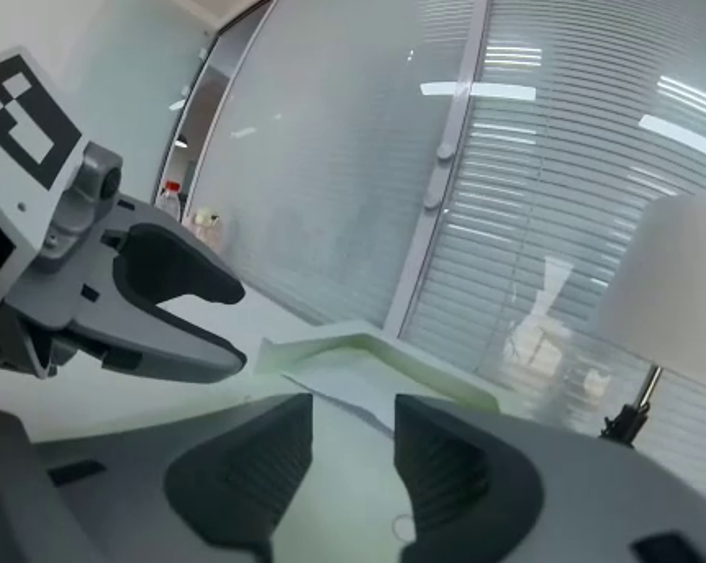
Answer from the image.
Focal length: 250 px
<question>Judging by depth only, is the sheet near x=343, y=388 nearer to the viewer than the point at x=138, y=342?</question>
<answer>Nope</answer>
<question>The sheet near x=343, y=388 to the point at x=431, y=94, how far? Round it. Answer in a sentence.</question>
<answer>The point at x=431, y=94 lies at a distance from the sheet near x=343, y=388 of about 56cm.</answer>
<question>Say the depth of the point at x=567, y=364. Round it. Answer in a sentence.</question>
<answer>Relative to the camera, the point at x=567, y=364 sits at a depth of 30cm.</answer>
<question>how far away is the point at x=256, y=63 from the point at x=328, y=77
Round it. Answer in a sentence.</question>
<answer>The distance separating the point at x=328, y=77 and the point at x=256, y=63 is roughly 50cm.</answer>
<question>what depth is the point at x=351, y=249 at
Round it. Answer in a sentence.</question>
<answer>The distance between the lens and the point at x=351, y=249 is 52cm.</answer>
